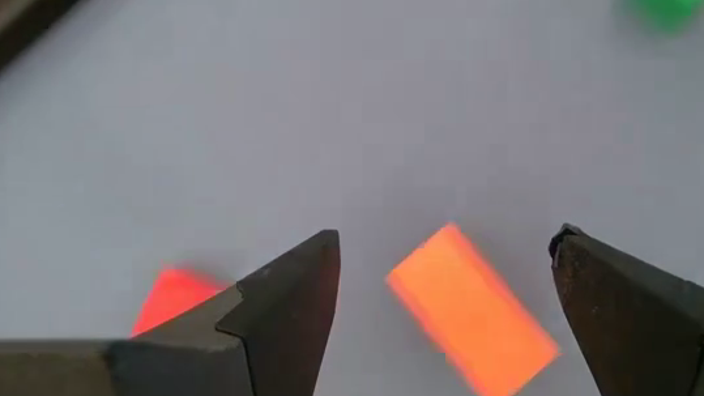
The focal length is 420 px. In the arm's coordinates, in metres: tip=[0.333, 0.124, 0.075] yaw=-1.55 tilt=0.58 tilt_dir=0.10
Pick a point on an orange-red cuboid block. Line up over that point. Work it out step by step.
Orange-red cuboid block: at (472, 315)
Where the gripper would land: (441, 255)
Offset right in the picture ≈ 0.011 m
Offset up in the picture ≈ -0.022 m
Picture right, in the arm's axes = (cos(yaw), sin(yaw)) = (cos(-1.55), sin(-1.55)) = (0.021, -1.000)
Picture up, in the arm's axes = (-sin(yaw), cos(yaw)) = (1.000, 0.021)
Move = offset right × picture right + offset up × picture up = 0.011 × (0.021, -1.000) + (-0.022) × (1.000, 0.021) = (-0.022, -0.011) m
Target = tip + move = (0.333, 0.124) + (-0.022, -0.011) = (0.311, 0.113) m
Distance to move = √((-0.022)² + (-0.011)²) = 0.025 m
Lined up before the move (within 0.02 m)? 0.025 ≥ 0.02, so no
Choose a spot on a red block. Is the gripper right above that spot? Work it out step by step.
Red block: at (174, 294)
Where the gripper would land: (441, 255)
Offset right in the picture ≈ -0.112 m
Offset up in the picture ≈ -0.016 m
Picture right, in the arm's axes = (cos(yaw), sin(yaw)) = (cos(-1.55), sin(-1.55)) = (0.021, -1.000)
Picture up, in the arm's axes = (-sin(yaw), cos(yaw)) = (1.000, 0.021)
Move = offset right × picture right + offset up × picture up = -0.112 × (0.021, -1.000) + (-0.016) × (1.000, 0.021) = (-0.018, 0.112) m
Target = tip + move = (0.333, 0.124) + (-0.018, 0.112) = (0.315, 0.236) m
Distance to move = √((-0.018)² + 0.112²) = 0.113 m
Lined up (within 0.02 m)? 0.113 ≥ 0.02, so no
